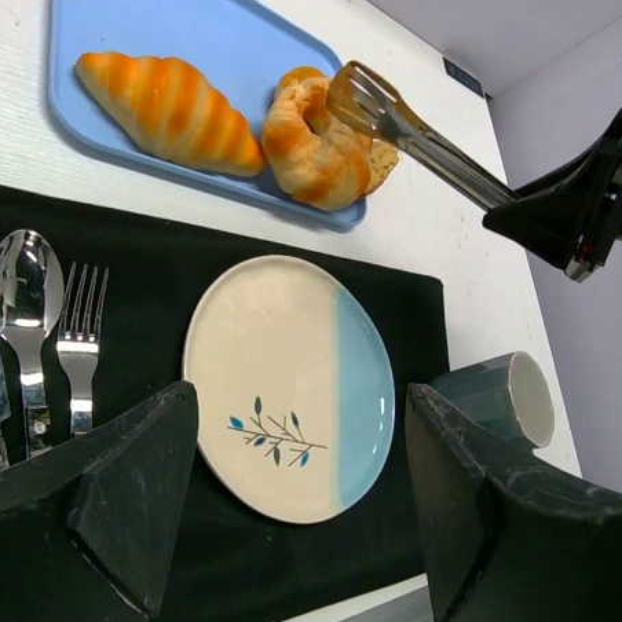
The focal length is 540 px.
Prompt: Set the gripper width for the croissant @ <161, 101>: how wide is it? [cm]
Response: Probably around 7.1cm.

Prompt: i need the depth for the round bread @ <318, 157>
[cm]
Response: The camera is 44.9cm from the round bread @ <318, 157>.

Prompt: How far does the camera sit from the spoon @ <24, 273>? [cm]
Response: The camera is 29.6cm from the spoon @ <24, 273>.

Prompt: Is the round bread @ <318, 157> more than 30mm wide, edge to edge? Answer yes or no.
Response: yes

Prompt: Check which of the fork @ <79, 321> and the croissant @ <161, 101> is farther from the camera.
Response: It would be the croissant.

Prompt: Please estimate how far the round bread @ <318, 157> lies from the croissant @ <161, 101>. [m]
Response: approx 0.133m

